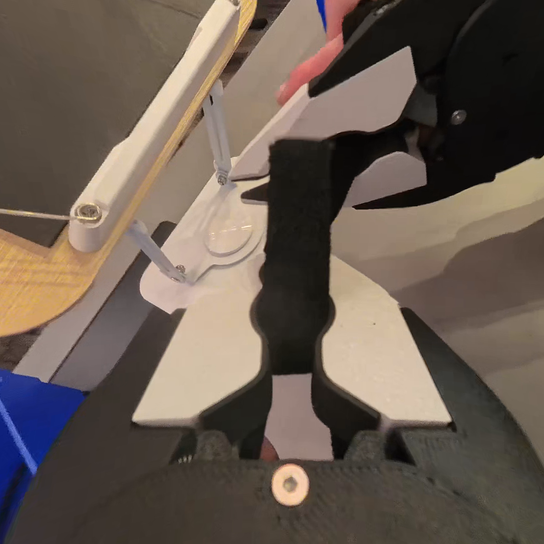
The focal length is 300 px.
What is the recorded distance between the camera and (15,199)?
0.163 metres

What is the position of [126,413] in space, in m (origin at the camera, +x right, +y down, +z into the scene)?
(-0.031, 0.031, 0.065)

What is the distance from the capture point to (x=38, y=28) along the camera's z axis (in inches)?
7.23

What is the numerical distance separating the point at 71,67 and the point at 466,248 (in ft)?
1.043

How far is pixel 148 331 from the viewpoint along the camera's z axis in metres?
0.339

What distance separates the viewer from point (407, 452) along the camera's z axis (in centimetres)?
5.4

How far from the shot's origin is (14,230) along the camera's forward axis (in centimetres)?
16.1

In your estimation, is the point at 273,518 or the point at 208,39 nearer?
the point at 273,518

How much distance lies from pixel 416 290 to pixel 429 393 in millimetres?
215

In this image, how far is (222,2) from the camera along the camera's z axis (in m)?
0.215

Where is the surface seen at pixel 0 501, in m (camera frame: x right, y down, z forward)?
(-0.268, 0.231, 0.309)

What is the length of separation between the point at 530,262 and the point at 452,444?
0.260 meters

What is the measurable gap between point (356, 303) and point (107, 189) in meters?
0.142

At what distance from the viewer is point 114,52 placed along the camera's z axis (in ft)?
0.645

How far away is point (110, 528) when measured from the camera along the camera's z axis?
0.148ft

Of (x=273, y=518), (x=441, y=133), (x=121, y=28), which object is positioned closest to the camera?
(x=273, y=518)

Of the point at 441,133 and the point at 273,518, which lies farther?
the point at 441,133

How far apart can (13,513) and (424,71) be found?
476 millimetres

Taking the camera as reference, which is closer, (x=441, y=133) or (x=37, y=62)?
(x=441, y=133)

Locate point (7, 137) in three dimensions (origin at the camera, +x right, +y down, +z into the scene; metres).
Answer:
(-0.135, -0.069, 0.166)

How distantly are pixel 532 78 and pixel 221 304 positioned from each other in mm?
143

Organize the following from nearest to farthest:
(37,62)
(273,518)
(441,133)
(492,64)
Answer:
(273,518), (492,64), (441,133), (37,62)

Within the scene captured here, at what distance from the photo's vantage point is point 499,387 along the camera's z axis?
0.204 meters
